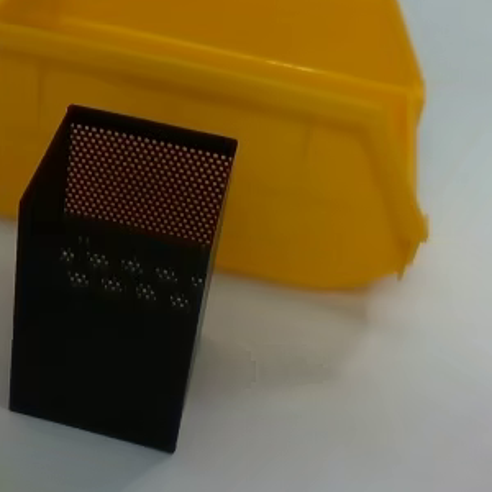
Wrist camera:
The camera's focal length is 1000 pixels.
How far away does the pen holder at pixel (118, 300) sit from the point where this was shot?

around 37.5 cm

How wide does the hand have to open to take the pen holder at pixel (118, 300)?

around 7.2 cm

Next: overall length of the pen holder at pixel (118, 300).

around 13.0 cm

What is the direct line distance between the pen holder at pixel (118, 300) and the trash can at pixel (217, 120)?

around 11.1 cm

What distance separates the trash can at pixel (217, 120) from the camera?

around 45.2 cm

